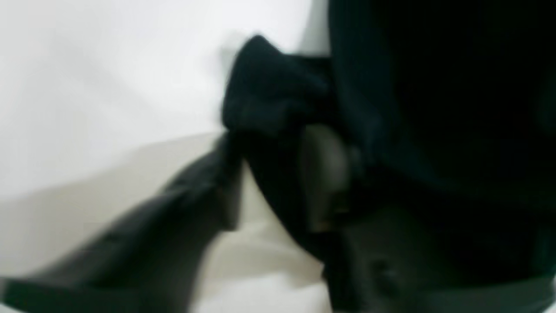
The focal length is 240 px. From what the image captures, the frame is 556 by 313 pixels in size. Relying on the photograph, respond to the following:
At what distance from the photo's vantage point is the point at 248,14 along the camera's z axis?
0.100 metres

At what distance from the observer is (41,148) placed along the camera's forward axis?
4.20 inches

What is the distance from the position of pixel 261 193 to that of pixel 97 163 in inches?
3.08

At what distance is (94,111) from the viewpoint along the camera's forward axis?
0.105m

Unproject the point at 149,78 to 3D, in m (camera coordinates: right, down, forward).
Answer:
(-0.059, -0.035, 0.103)

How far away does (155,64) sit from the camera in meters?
0.102

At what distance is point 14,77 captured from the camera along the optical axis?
3.92 inches

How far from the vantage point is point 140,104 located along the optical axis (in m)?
0.105

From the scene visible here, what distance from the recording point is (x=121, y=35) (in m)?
0.099

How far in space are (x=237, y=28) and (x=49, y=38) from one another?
0.079 meters

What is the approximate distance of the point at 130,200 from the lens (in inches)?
4.53

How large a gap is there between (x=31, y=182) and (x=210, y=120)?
9.1cm

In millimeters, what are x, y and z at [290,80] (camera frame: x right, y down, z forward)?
(3, -34, 103)

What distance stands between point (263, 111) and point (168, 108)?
43 mm

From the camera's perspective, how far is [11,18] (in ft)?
0.310

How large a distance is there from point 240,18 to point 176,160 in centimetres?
7.0

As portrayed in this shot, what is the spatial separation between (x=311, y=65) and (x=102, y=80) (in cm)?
9.1

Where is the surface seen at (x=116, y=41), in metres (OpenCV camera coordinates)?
(-0.071, -0.050, 0.099)
